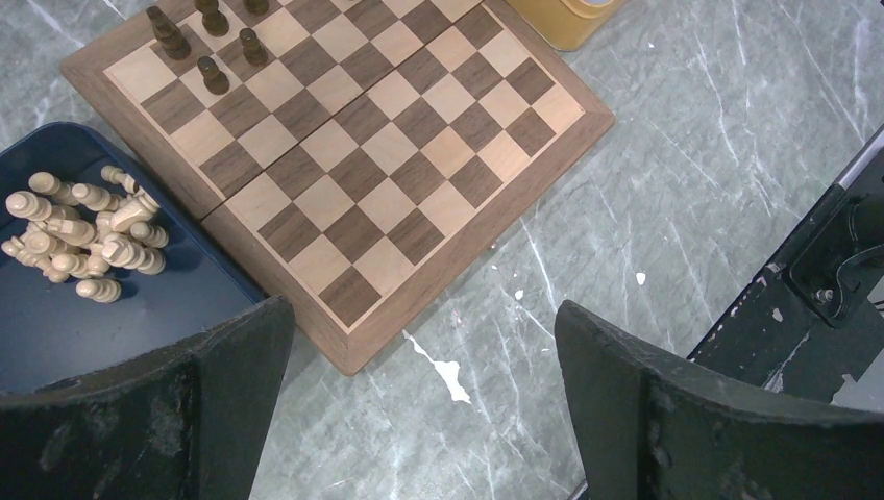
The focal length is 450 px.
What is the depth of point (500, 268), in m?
0.35
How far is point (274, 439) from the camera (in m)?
0.30
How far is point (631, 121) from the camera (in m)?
0.39
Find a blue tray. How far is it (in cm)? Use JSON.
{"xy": [69, 335], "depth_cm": 29.2}
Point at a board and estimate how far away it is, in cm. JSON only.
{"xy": [375, 148], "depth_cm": 32.3}
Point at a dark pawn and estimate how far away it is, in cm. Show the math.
Position in the image: (216, 80)
Opposite edges: (199, 59), (224, 92)
Size in pixels = √((224 − 199)² + (92 − 59)²) = 41 px
Real size ≈ 2.7 cm
Depth = focal length × real size ÷ size in pixels = 450 × 2.7 ÷ 41 = 29.6 cm
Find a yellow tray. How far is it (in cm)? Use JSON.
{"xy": [566, 20], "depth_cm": 36.3}
